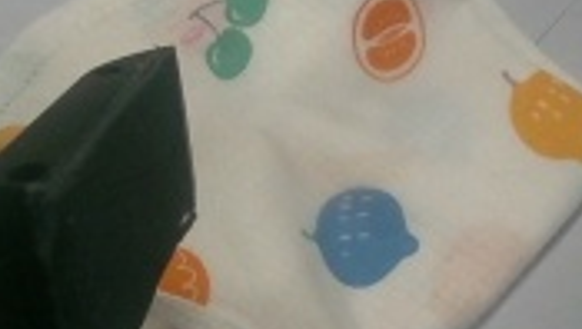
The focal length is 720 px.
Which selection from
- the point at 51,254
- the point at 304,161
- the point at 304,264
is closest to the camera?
the point at 51,254

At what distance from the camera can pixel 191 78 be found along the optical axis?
0.625 ft

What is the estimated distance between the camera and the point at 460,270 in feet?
0.621

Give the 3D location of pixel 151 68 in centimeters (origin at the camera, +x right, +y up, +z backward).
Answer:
(-1.9, 1.3, -10.3)

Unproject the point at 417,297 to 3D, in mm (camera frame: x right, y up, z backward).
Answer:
(33, -35, -186)

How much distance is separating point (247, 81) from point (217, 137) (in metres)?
0.021

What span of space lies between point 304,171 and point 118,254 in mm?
110

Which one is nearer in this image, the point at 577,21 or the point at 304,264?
the point at 304,264

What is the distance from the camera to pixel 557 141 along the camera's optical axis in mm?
208

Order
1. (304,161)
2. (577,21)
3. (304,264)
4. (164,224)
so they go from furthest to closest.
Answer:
(577,21) → (304,161) → (304,264) → (164,224)

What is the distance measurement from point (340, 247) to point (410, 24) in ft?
0.245

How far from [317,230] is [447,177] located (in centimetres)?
4.2

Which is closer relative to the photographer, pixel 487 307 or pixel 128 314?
pixel 128 314

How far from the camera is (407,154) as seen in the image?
0.203m

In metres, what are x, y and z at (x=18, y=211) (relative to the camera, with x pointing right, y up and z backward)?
(-0.028, -0.005, -0.078)

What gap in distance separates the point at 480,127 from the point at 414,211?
36mm

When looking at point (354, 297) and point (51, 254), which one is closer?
point (51, 254)

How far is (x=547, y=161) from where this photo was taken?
205 millimetres

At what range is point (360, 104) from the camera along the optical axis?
20.6cm

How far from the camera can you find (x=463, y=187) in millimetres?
200

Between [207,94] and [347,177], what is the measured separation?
0.043m

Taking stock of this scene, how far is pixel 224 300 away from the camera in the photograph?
0.160 m

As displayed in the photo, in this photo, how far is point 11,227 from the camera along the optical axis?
7.9 cm
